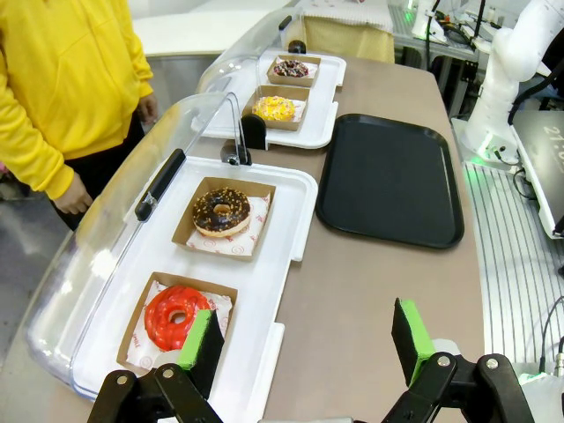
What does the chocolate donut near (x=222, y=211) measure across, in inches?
3.6 inches.
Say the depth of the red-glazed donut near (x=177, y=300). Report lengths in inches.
15.6 inches.
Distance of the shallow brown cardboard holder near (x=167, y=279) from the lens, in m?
0.428 meters.
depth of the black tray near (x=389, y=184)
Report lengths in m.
0.580 meters.
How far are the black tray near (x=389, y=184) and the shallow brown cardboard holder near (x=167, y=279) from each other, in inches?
16.7 inches.
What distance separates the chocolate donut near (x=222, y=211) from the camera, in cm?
49.2 centimeters.
